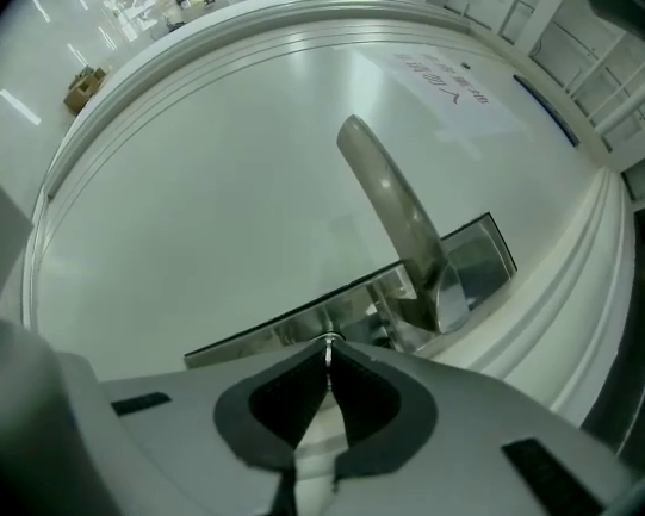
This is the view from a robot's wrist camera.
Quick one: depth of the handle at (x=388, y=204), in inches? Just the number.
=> 3.5
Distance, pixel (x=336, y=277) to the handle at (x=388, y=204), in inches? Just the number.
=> 2.8
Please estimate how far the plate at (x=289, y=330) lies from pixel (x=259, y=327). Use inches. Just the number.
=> 1.0
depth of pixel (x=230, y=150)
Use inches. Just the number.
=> 6.9
